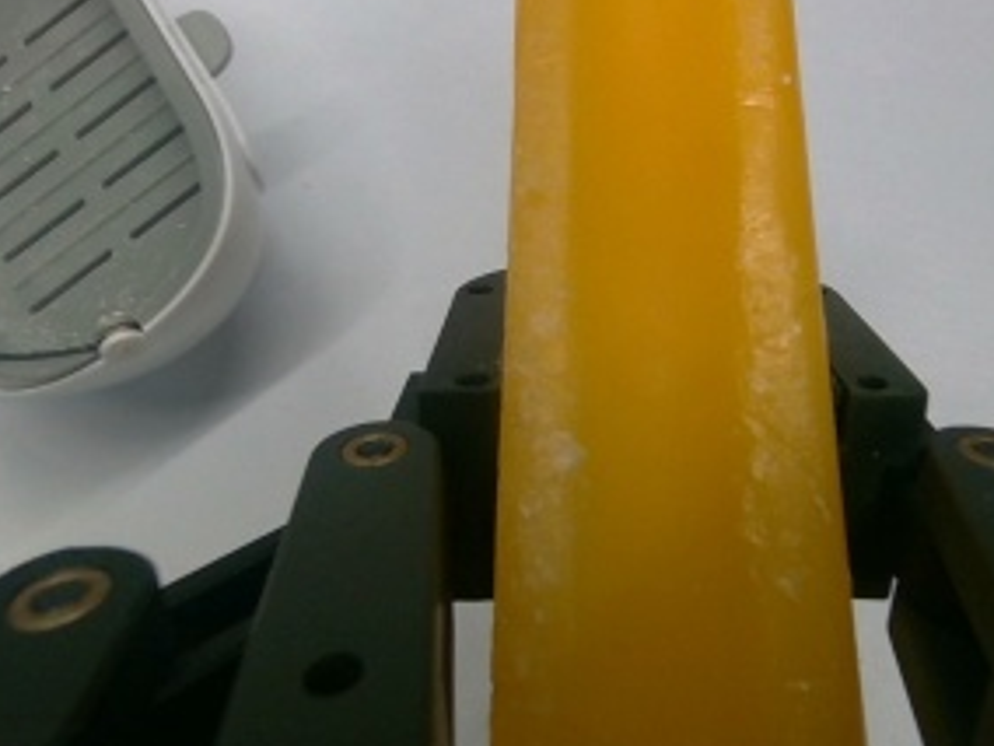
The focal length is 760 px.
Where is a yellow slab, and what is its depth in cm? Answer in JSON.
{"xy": [670, 590], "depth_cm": 6.8}
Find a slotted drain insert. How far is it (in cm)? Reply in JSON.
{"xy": [43, 152], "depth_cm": 18.8}
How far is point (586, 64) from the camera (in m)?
0.083
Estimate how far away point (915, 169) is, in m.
0.245
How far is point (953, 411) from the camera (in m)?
0.224
